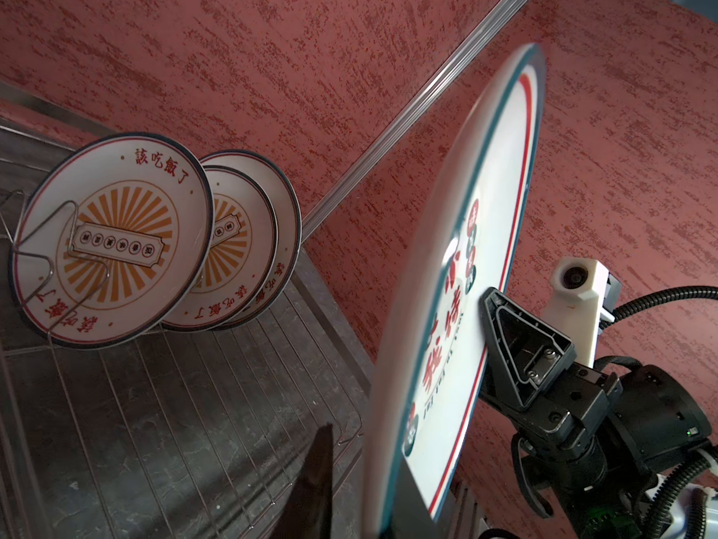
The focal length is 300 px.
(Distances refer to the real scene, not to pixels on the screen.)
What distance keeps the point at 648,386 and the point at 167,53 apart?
0.67 meters

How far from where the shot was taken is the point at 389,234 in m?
0.83

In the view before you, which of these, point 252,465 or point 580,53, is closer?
point 252,465

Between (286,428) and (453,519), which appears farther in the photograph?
(453,519)

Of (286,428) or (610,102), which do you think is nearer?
(286,428)

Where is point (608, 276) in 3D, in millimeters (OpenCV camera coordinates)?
(208, 5, 255)

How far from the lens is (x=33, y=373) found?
233 millimetres

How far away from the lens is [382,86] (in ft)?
2.33

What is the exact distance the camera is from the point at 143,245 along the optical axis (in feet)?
0.85

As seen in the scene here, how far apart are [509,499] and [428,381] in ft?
2.27

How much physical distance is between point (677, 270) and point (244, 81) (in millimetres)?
852

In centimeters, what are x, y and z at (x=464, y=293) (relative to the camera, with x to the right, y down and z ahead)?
(6.2, 1.3, 18.1)

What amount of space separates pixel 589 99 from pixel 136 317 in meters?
0.89

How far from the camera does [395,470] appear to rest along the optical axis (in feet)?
0.21

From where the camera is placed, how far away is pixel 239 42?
47.1 cm

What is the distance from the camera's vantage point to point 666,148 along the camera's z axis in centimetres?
59.9

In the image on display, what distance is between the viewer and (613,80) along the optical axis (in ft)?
2.13
